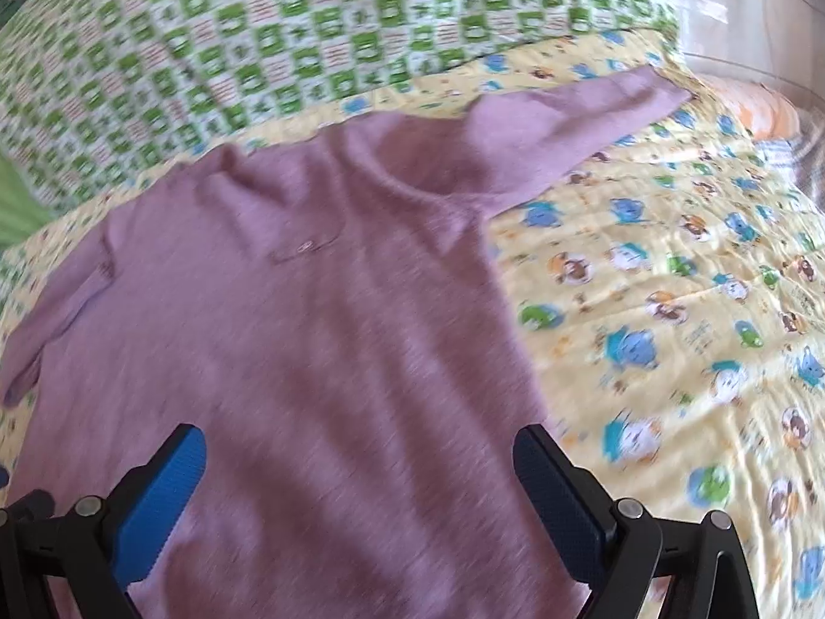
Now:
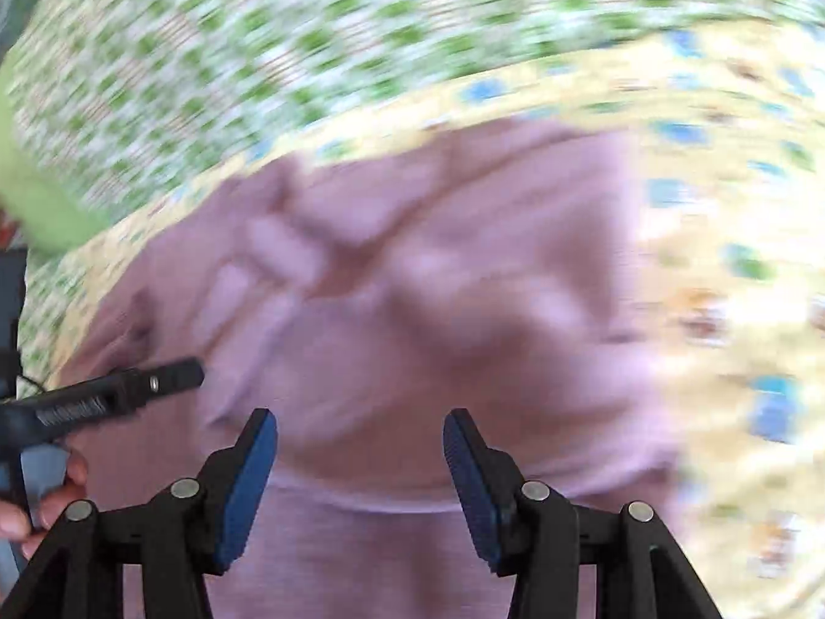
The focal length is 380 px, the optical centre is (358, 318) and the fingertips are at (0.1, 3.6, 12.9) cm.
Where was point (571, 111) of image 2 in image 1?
[415, 109]
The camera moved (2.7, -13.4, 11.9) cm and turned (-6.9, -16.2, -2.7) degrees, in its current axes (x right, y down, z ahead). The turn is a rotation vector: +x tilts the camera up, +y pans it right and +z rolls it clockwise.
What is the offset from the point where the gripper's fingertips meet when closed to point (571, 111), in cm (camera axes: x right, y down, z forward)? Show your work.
Same point in image 1: (415, 109)
Lens distortion: large, but it mostly cancels out here
With the camera's turn undone = (415, 109) rotated by (6.9, 16.2, 2.7) degrees = (557, 26)
Disparity in y = 26 − 111 = -85 px
Pixels from centre = 26 − 318 = -292 px
Depth = (focal length × move down − pixels from centre × move ahead) / disparity = (380 × (-13.4) − (-292) × 11.9) / (-85) = (-5092 − (-3474.8)) / (-85) = -1617.2 / (-85) = 19.0 cm
Right of the camera ≈ 13.8 cm
Down from the camera ≈ -13.4 cm
Offset = (right, down, depth) − fingertips = (13.8, -13.4, 19.0) − (0.1, 3.6, 12.9) = (13.7, -17.0, 6.1) cm
Between the fingers? no
